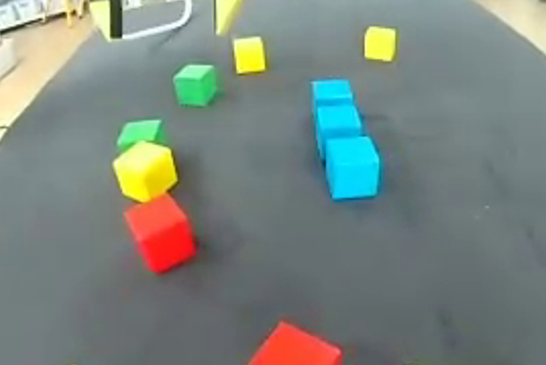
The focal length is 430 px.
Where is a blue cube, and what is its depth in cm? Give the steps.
Pixel: (351, 155)
Opposite edges: (353, 137), (353, 198)
Span in the image = 198 - 137 = 61 px
Actual span ≈ 4.1 cm
Distance = focal length * actual span / span in the image = 430 * 4.1 / 61 = 28.9 cm
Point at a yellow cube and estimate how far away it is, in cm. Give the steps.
Pixel: (147, 168)
Opposite edges: (119, 179), (173, 161)
Span in the image = sqrt((173 - 119)^2 + (179 - 161)^2) = 57 px
Actual span ≈ 4.0 cm
Distance = focal length * actual span / span in the image = 430 * 4.0 / 57 = 30.2 cm
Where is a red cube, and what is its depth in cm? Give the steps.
Pixel: (159, 227)
Opposite edges: (149, 203), (177, 264)
Span in the image = sqrt((177 - 149)^2 + (264 - 203)^2) = 67 px
Actual span ≈ 4.0 cm
Distance = focal length * actual span / span in the image = 430 * 4.0 / 67 = 25.7 cm
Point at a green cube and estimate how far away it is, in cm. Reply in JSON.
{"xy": [196, 80], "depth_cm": 38.1}
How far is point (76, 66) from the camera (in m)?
0.533
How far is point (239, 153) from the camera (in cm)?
33.4
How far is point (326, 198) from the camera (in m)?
0.287
